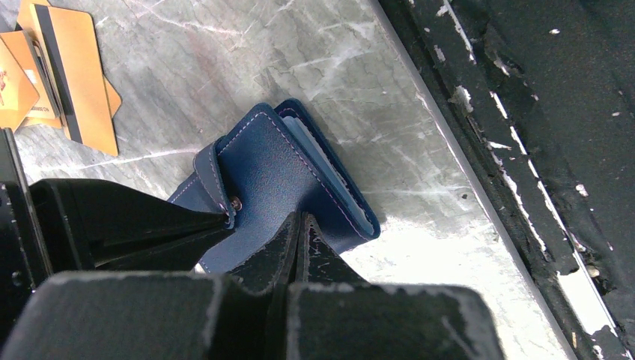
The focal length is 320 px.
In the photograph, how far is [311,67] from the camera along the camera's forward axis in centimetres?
13.5

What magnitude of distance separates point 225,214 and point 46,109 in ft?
0.54

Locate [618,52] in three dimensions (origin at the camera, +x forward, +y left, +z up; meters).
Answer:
(0.094, -0.088, 0.038)

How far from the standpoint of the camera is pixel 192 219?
0.456ft

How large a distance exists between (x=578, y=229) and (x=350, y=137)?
0.09 metres

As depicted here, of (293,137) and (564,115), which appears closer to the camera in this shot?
(564,115)

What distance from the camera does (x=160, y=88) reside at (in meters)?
0.18

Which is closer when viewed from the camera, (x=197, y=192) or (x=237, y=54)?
(x=237, y=54)

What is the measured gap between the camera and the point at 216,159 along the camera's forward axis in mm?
152

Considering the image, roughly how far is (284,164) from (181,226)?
1.96 inches

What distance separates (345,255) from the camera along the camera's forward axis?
16.7 centimetres

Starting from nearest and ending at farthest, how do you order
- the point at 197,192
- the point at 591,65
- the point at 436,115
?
the point at 591,65 < the point at 436,115 < the point at 197,192

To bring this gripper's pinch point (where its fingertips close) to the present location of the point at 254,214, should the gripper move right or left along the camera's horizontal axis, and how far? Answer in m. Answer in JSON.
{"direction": "left", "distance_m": 0.025}

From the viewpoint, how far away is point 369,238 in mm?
144

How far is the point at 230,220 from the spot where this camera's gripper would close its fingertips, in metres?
0.04

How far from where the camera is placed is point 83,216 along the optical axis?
96mm

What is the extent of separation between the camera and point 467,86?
114mm

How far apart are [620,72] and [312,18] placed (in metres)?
0.10

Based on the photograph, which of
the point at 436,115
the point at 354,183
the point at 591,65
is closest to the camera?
the point at 591,65

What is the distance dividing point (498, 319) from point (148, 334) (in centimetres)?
15.9

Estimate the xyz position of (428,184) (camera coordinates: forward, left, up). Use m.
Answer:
(0.134, -0.047, -0.001)

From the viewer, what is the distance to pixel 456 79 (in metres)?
0.11

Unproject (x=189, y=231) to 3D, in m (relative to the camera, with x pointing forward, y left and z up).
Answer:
(0.137, 0.054, -0.021)

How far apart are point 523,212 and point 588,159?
27mm

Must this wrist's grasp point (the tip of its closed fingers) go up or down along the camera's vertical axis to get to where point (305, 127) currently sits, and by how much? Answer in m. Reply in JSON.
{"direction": "up", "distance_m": 0.041}

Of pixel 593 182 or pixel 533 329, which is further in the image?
pixel 533 329

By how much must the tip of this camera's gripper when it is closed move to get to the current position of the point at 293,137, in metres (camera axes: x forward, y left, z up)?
(-0.011, 0.004, 0.036)
